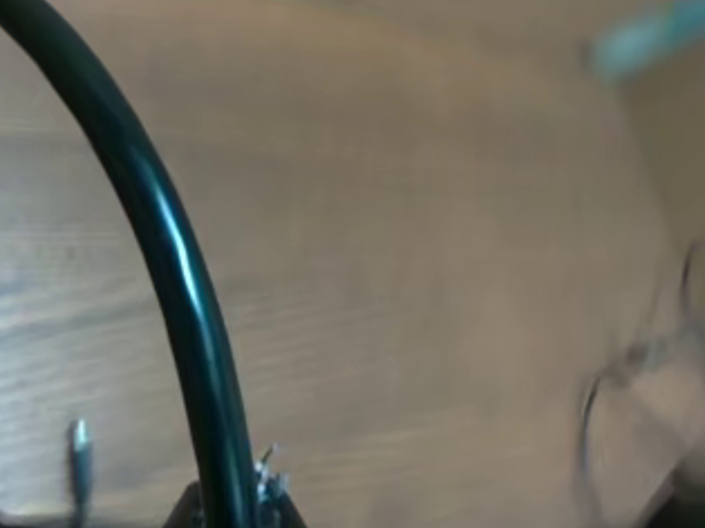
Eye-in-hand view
In terms of distance from the camera, by what margin does the spot at <439, 146> exceed the spot at <27, 83>? about 25.1 centimetres
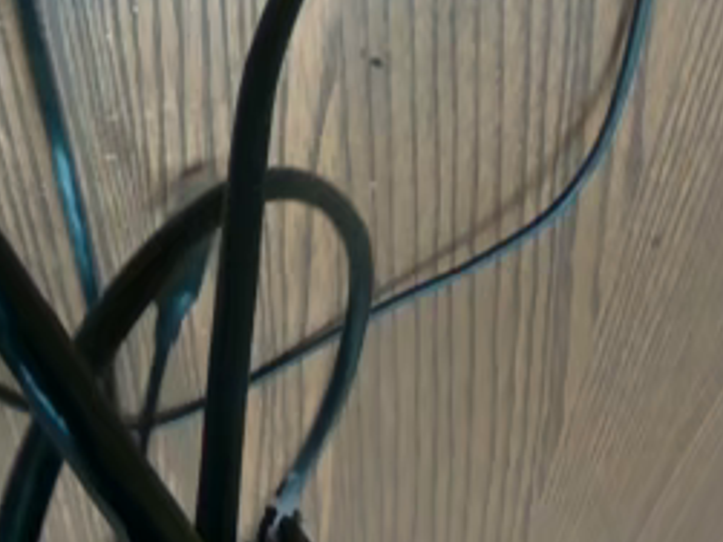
In terms of distance from the camera, by what margin does the spot at <171, 381> exceed the spot at <76, 177>? about 5.3 centimetres
